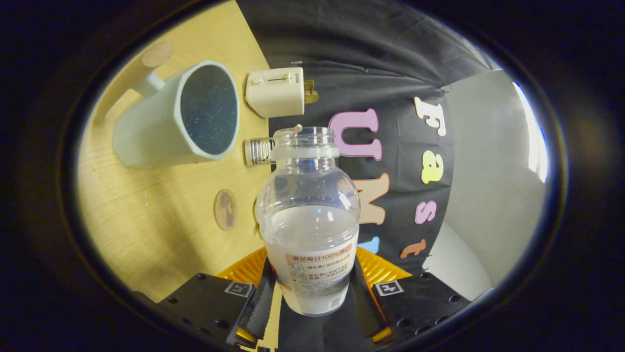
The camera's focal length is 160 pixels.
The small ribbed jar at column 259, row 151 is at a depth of 37.5 centimetres.
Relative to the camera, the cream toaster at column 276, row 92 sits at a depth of 33.5 centimetres.
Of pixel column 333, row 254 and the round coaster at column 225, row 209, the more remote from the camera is the round coaster at column 225, row 209.
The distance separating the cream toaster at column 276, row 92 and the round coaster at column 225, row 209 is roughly 33.4 centimetres.
